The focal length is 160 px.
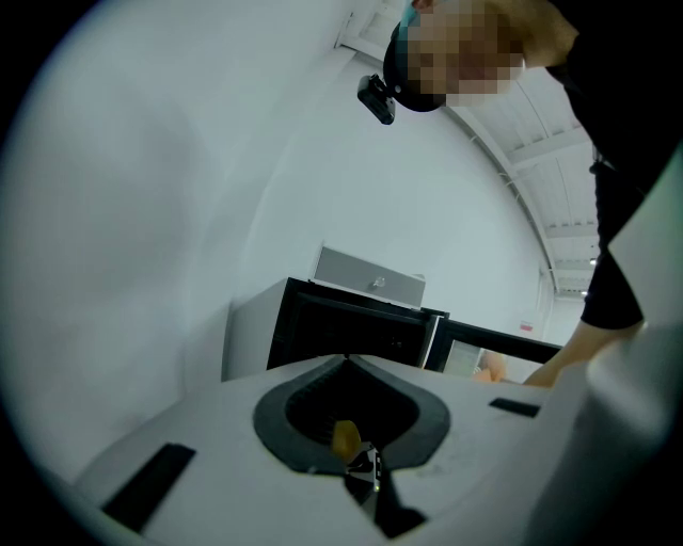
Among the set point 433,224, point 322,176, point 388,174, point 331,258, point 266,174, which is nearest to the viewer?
point 331,258

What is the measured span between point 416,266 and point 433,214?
1.065ft

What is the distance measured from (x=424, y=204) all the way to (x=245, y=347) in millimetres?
1087

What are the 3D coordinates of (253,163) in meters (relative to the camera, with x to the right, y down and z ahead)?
(-0.331, -0.405, 0.487)

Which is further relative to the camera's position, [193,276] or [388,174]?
[388,174]

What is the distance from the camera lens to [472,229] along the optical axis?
94.4cm

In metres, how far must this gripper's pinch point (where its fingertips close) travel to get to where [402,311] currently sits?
0.26

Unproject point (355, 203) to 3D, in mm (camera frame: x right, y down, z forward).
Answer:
(58, -304, 671)

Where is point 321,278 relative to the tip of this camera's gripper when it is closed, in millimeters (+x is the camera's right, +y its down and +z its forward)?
(-44, -42, 167)

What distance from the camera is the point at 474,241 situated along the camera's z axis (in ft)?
3.14

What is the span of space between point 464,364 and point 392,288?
25.2cm

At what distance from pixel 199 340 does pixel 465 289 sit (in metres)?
1.46

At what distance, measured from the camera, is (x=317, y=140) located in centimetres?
59.4

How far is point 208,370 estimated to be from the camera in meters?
0.45

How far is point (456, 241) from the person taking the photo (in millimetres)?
888

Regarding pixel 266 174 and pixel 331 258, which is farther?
pixel 266 174

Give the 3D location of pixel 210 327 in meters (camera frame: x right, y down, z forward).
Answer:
(-0.461, 0.195, 0.454)

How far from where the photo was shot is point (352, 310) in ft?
1.00

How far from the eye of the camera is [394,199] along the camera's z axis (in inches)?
28.85

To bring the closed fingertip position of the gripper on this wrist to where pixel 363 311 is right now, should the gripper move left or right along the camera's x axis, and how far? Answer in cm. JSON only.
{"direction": "right", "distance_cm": 3.3}

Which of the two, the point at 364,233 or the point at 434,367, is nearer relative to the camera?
the point at 434,367

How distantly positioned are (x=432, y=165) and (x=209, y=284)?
1270 mm

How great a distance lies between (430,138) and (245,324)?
1.46 meters

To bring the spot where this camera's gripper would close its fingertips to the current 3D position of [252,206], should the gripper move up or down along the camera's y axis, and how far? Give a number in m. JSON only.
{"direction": "up", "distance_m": 0.287}

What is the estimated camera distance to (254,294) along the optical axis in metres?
0.55

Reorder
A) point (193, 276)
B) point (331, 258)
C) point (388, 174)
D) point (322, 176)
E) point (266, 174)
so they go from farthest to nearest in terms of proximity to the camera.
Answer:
point (388, 174) > point (322, 176) > point (266, 174) > point (193, 276) > point (331, 258)

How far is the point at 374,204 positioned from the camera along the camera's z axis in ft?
2.29
